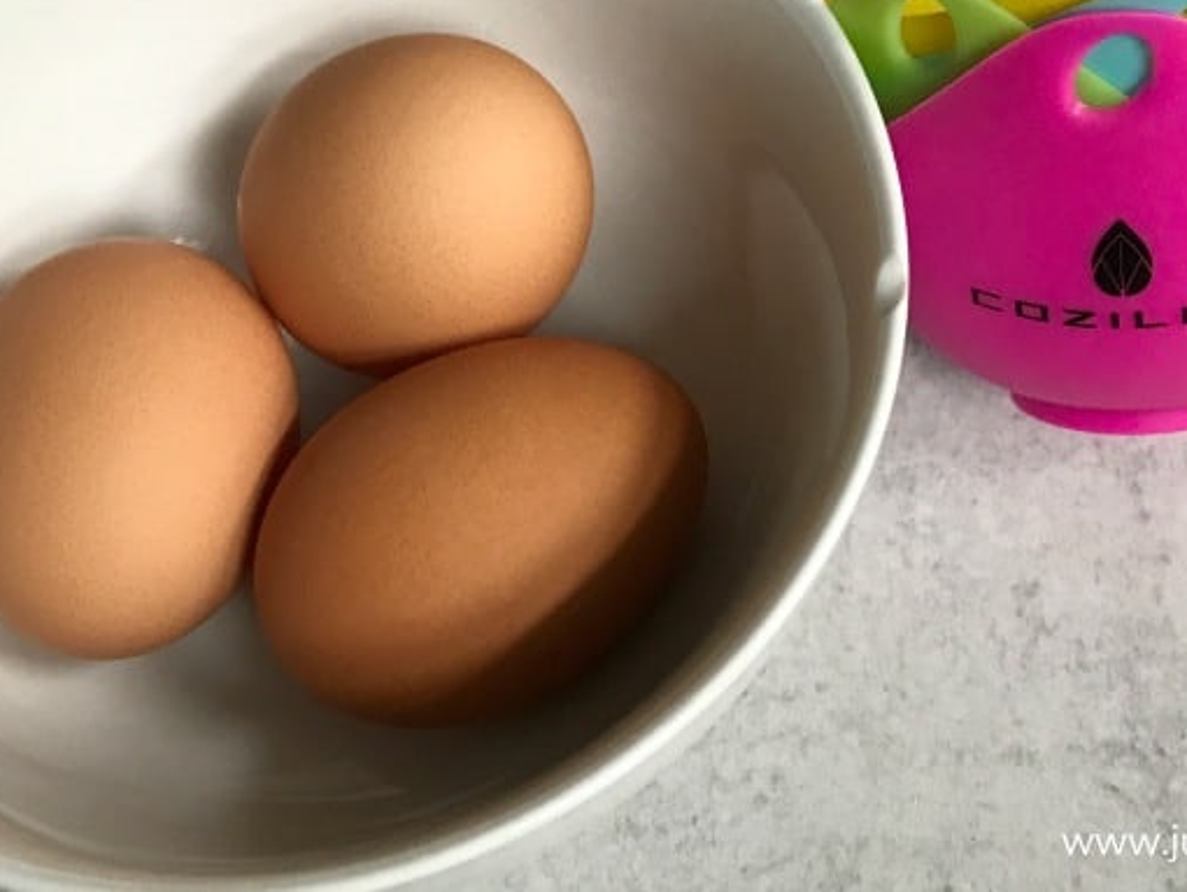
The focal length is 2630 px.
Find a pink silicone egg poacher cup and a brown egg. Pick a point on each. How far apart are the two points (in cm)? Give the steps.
Pink silicone egg poacher cup: at (1150, 222), depth ≈ 30.6 cm
Brown egg: at (478, 529), depth ≈ 29.1 cm
Gap across the image ≈ 8.4 cm
Depth gap = 30.6 - 29.1 = 1.5 cm
Distance = √(gap across the image² + depth gap²) = √(8.4² + 1.5²) = 8.5 cm
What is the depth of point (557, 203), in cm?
32.2
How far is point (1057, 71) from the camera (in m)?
0.30
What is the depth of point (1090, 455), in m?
0.34
